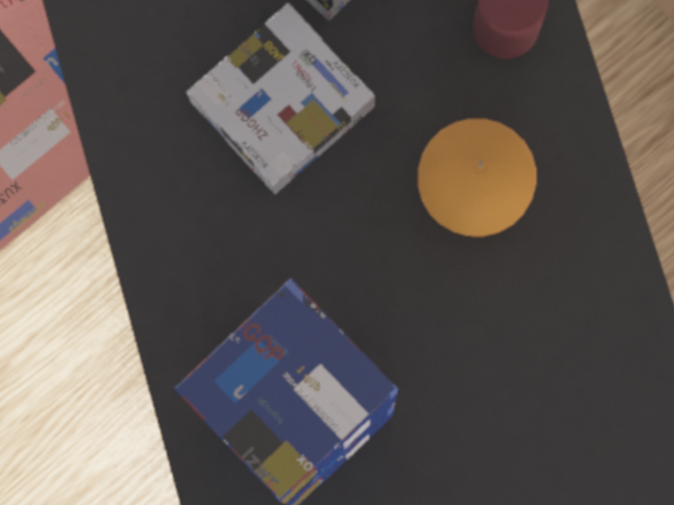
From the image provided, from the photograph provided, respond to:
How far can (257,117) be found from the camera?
1.050 metres

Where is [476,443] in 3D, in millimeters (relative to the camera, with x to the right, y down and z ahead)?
(78, 107, 1046)

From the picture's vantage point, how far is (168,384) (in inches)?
41.50

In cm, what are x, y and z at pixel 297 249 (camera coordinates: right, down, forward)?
(-2.3, -0.2, 106.5)

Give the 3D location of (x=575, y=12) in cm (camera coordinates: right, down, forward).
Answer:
(13.7, -13.8, 108.5)

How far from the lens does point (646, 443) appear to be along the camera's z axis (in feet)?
3.428

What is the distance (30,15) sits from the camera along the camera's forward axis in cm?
241.8

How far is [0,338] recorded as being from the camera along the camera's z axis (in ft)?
5.480

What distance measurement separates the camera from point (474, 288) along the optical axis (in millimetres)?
1060

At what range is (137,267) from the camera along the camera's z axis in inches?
41.93

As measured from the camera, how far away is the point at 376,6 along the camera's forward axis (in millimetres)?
1087

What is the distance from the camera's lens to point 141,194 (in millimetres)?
1072
